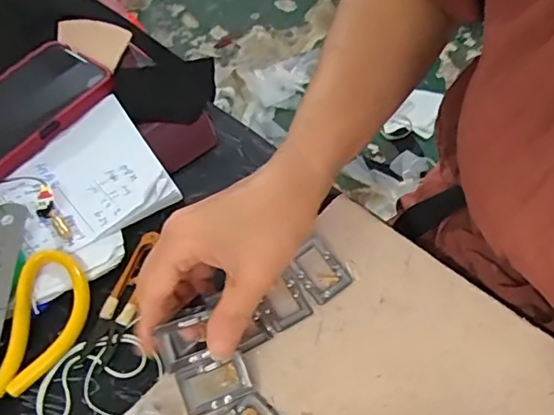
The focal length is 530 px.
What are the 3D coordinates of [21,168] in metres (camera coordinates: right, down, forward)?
(-0.203, -0.029, 0.451)

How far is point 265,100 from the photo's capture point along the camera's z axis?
5.030ft

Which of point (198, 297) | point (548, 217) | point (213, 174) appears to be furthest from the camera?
point (213, 174)

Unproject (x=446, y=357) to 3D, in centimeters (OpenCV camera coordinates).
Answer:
(10.6, 9.3, 31.3)

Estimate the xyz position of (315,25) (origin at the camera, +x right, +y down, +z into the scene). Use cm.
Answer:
(12.9, -56.3, 173.5)

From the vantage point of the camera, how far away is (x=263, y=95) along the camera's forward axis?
1.547 m

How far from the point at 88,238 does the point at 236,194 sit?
0.539 feet

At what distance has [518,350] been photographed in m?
0.311

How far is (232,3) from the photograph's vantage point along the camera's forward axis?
1.854 meters

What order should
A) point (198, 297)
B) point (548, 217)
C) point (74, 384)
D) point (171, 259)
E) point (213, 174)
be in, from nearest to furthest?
point (548, 217)
point (171, 259)
point (198, 297)
point (74, 384)
point (213, 174)

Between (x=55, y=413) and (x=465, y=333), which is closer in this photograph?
(x=465, y=333)

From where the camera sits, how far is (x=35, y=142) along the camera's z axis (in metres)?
0.460

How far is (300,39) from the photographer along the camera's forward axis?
67.17 inches

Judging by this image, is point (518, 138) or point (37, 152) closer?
point (518, 138)

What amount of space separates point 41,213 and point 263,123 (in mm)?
1103

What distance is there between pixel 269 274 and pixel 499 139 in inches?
5.47

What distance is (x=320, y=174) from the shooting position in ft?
1.038

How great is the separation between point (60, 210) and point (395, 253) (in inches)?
10.14

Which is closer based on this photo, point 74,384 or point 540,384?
point 540,384

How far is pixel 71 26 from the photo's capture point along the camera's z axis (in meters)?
0.541

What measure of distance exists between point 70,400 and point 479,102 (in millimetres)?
313

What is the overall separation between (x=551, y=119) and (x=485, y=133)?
4.0 cm

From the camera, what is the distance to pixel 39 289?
0.394 meters
